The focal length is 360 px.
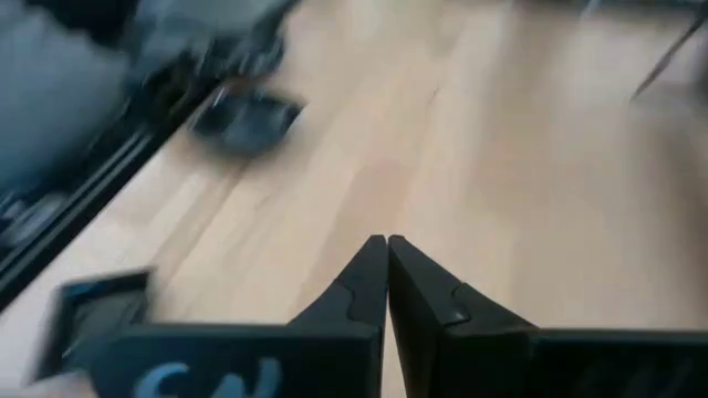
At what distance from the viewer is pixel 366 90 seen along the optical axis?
13.44 inches

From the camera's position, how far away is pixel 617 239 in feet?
0.78

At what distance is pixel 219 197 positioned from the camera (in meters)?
0.27

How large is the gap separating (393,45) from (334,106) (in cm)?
11.5

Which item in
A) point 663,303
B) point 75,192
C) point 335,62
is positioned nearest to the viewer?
point 663,303

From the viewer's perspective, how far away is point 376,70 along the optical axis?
36.0 centimetres

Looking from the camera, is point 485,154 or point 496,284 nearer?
point 496,284

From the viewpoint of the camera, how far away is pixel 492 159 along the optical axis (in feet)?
0.93

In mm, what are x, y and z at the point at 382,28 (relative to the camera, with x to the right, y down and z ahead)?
(39, -195, 408)

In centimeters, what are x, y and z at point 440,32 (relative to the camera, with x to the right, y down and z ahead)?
(10.2, -18.6, 39.8)

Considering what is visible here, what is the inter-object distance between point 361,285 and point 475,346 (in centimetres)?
2.7

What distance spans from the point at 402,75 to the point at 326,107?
8.4cm

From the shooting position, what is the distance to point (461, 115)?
316mm

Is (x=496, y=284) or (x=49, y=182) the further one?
(x=49, y=182)

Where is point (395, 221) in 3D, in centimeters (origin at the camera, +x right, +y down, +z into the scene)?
(3.3, 1.3, 25.5)

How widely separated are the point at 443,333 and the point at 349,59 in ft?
1.16

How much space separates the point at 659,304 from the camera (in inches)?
8.36

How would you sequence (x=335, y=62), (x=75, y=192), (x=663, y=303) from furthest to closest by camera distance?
(x=335, y=62) → (x=75, y=192) → (x=663, y=303)

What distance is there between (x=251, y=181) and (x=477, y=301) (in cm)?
23.6

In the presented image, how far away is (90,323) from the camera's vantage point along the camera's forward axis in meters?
0.21

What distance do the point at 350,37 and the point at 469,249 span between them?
0.28m

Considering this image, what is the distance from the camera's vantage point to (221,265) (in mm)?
241

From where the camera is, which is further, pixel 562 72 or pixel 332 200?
pixel 562 72
